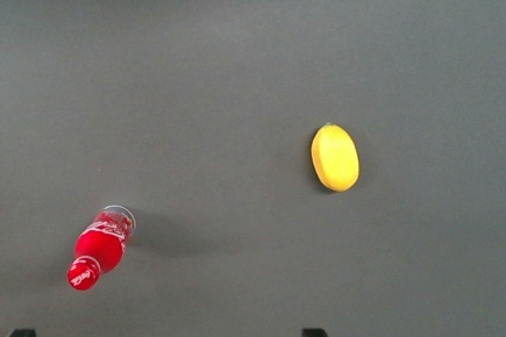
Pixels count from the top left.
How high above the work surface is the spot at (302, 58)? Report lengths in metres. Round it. 0.00 m
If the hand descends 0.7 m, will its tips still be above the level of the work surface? No
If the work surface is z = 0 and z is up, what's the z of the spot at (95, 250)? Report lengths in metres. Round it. 0.14 m
